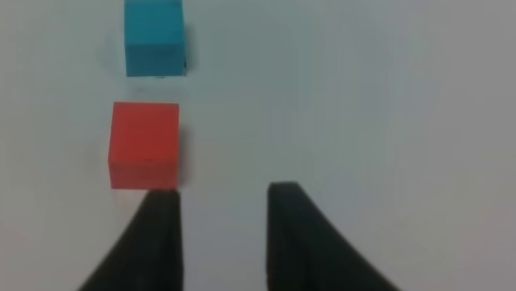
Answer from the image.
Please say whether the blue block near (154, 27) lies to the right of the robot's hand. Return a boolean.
False
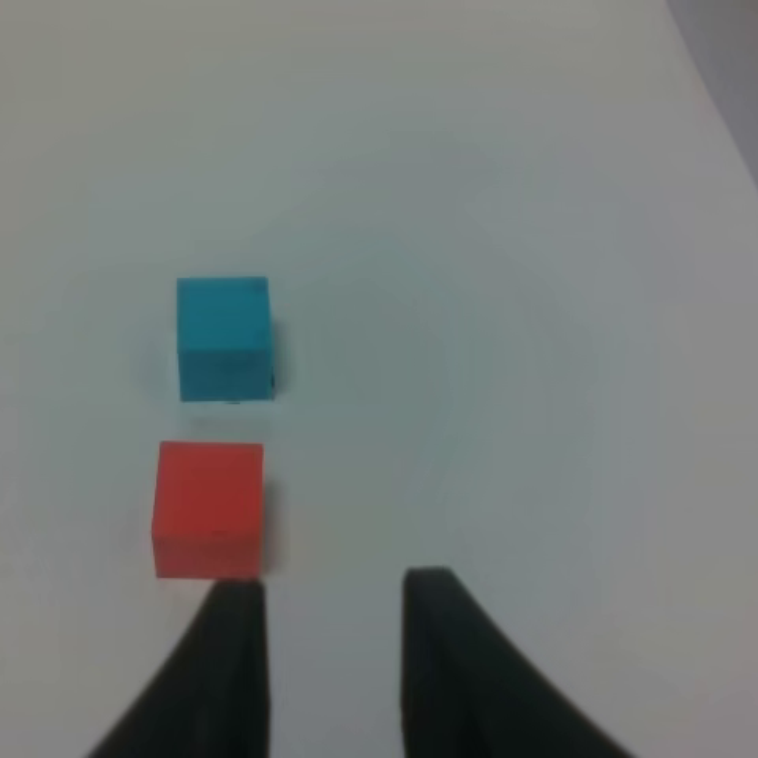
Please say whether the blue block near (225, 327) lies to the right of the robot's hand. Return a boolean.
False
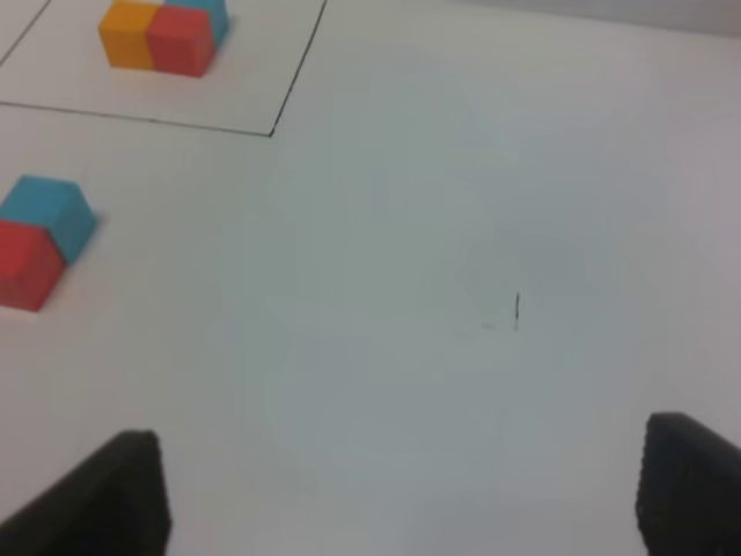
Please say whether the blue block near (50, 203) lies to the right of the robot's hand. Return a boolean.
False
